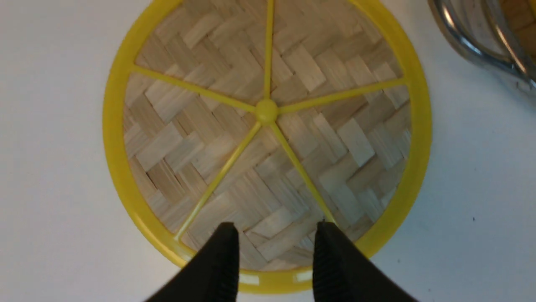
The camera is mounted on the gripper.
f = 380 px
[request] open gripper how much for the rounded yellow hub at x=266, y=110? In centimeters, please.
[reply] Approx. 1.4 cm.
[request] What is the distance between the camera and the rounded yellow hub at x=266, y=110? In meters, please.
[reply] Approx. 0.228 m.
